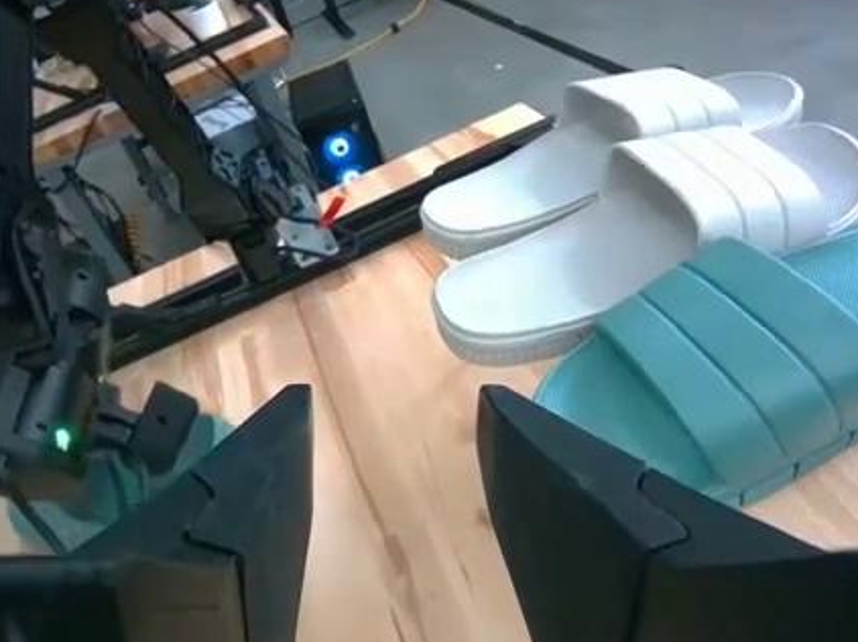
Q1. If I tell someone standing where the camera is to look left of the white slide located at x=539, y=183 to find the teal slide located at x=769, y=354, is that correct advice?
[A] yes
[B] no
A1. [B]

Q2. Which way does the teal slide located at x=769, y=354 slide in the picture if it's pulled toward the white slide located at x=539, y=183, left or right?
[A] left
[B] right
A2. [A]

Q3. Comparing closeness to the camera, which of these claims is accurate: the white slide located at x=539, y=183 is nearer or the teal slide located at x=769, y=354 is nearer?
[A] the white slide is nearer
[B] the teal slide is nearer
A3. [B]

